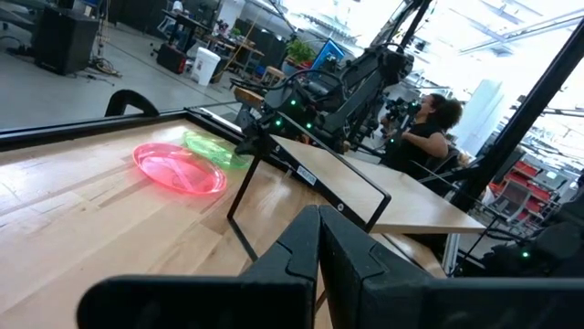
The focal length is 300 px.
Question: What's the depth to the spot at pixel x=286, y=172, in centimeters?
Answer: The spot at pixel x=286, y=172 is at a depth of 78.0 cm.

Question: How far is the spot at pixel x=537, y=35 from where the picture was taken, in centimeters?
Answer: The spot at pixel x=537, y=35 is at a depth of 382.8 cm.

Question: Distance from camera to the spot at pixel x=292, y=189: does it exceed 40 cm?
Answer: yes

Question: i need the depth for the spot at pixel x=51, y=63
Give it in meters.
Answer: In camera coordinates, the spot at pixel x=51, y=63 has a depth of 2.887 m.

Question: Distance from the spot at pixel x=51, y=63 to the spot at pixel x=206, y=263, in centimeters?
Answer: The distance of the spot at pixel x=206, y=263 from the spot at pixel x=51, y=63 is about 360.1 cm.

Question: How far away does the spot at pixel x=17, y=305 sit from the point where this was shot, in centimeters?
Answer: The spot at pixel x=17, y=305 appears at a camera distance of 22.2 cm.

